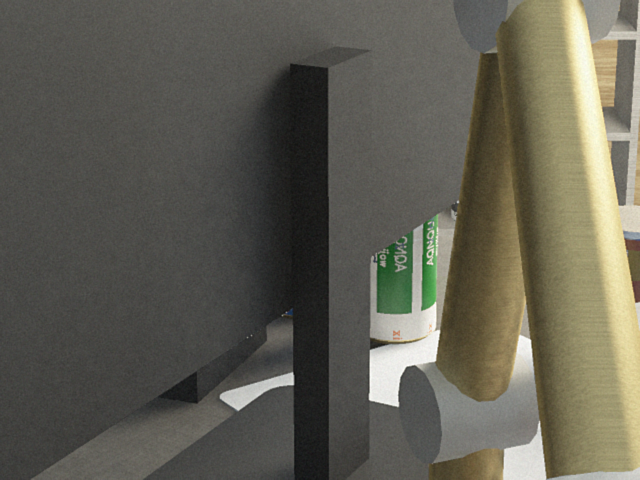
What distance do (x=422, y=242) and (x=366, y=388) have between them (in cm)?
22.9

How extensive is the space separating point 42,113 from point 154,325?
153 mm

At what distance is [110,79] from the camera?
2.374ft

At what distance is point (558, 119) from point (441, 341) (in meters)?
0.21

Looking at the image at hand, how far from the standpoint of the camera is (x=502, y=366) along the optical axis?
31.95 inches

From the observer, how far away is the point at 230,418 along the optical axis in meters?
1.05

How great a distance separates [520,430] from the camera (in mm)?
833

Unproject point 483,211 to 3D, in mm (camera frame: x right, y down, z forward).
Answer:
(82, -14, 763)

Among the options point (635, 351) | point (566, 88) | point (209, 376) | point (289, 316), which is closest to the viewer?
point (635, 351)

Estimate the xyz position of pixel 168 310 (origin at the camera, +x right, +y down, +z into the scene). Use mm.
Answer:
(-80, 37, 800)

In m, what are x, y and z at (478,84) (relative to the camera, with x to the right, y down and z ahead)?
(0.077, -0.076, 0.743)

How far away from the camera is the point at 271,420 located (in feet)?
3.44

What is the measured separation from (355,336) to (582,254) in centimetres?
36.7

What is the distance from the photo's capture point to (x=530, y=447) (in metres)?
1.03

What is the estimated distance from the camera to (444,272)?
3.97m

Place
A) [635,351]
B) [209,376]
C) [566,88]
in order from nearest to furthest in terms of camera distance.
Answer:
[635,351]
[566,88]
[209,376]

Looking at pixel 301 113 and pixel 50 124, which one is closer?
pixel 50 124

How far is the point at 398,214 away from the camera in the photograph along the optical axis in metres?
1.04

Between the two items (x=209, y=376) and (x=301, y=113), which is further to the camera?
(x=209, y=376)

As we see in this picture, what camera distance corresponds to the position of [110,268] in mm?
747

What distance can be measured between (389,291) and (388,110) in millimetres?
221

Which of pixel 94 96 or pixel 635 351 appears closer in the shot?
pixel 635 351

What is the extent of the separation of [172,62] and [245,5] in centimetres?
7.4
